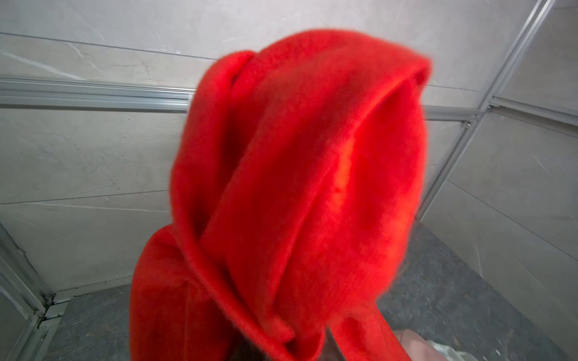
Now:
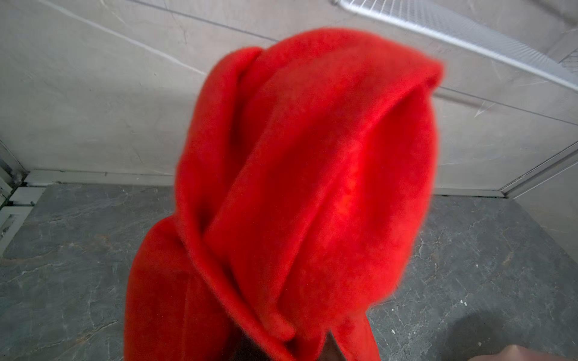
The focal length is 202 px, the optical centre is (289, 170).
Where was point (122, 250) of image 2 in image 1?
[119, 330]
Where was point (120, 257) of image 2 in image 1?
[118, 335]
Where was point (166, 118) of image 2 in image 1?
[143, 238]
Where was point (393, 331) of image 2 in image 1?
hidden
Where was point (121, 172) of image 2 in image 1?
[116, 278]
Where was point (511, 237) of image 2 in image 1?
[408, 252]
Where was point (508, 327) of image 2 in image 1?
[392, 321]
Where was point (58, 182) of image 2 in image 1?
[74, 296]
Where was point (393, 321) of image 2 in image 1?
hidden
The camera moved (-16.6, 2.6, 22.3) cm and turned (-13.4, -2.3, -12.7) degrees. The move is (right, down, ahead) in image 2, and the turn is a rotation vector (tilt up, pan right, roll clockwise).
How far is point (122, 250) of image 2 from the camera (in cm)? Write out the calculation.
Match in image 1: (119, 330)
Lens distortion: small, but non-square pixels can throw off triangulation
Estimated depth: about 25.4 cm
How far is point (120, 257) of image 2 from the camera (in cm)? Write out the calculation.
Match in image 1: (118, 335)
Lens distortion: small, but non-square pixels can throw off triangulation
Estimated depth: about 25.0 cm
